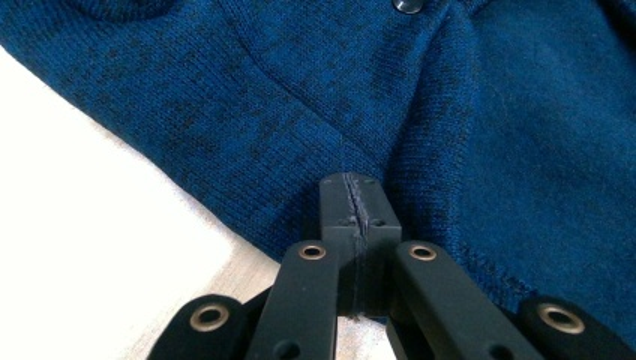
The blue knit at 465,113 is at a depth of 12 centimeters.
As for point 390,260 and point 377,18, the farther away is point 377,18.
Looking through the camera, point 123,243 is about 12 centimeters away.
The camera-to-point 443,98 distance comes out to 12 centimeters.
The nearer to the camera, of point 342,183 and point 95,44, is point 342,183.
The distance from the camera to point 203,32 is 11 centimeters.
